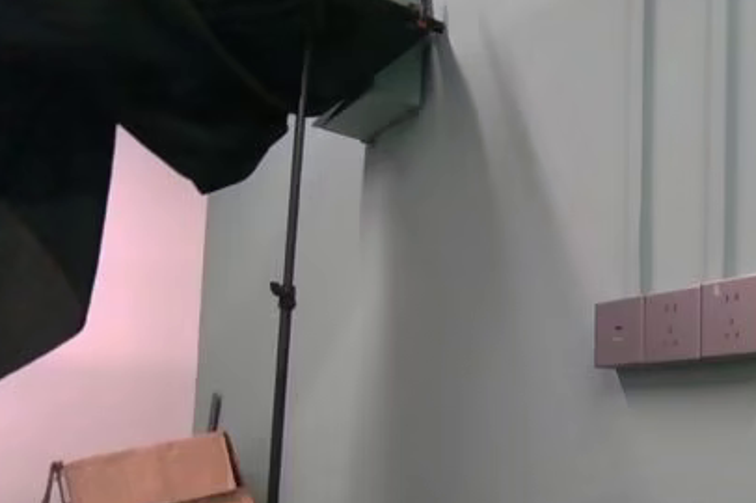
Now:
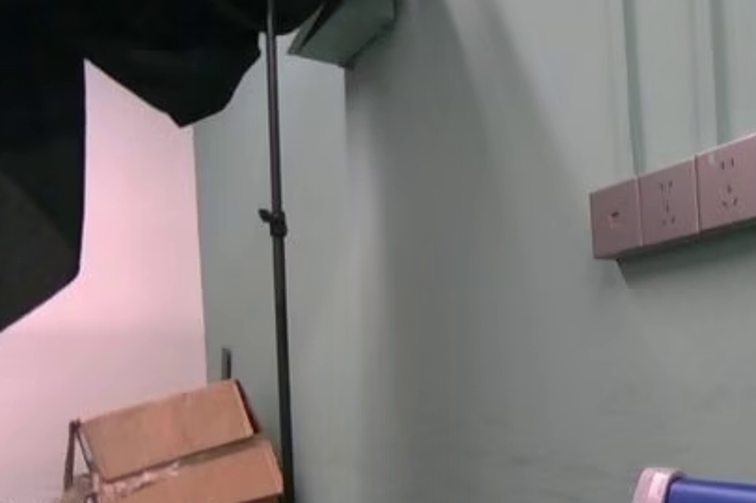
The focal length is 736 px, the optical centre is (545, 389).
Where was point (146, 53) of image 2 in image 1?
[178, 124]
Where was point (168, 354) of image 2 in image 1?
[157, 395]
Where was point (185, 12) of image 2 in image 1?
[221, 90]
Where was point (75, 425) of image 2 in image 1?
[57, 467]
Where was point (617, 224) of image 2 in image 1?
[620, 338]
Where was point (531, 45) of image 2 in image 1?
[551, 153]
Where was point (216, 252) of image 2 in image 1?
[218, 299]
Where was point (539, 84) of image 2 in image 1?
[554, 190]
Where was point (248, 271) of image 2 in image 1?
[248, 322]
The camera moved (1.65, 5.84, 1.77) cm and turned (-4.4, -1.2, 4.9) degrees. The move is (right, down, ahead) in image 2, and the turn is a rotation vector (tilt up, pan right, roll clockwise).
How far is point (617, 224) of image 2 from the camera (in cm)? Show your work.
Same point in image 1: (620, 338)
Lens distortion: small
Without the rotation = (620, 338) rotated by (4.4, 1.2, -4.9) degrees = (629, 274)
Disparity in y = 274 - 224 = 50 px
Pixels from centre = 274 - 389 = -115 px
Depth = (focal length * move down - pixels from centre * move ahead) / disparity = (736 * 5.84 - (-115) * 1.77) / 50 = (4298.24 - (-203.55)) / 50 = 4501.79 / 50 = 90.0 cm
